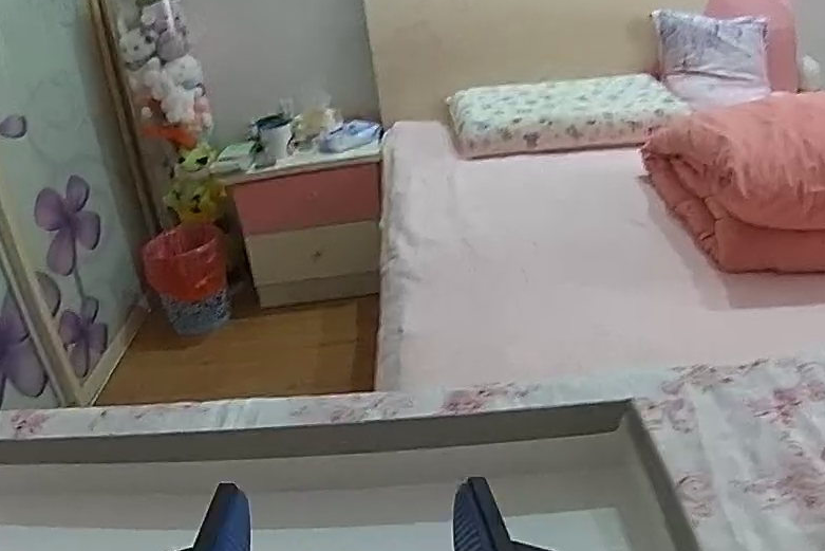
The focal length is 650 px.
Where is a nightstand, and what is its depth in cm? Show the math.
Pixel: (310, 213)
Endpoints: (301, 152), (321, 299)
Apparent span = sqrt((321 - 301)^2 + (299 - 152)^2) = 148 px
Physical span ≈ 45.9 cm
Depth = focal length * physical span / apparent span = 650 * 45.9 / 148 = 201.6 cm
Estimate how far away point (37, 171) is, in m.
1.573
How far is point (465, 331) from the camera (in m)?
0.953
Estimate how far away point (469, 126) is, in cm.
163.6
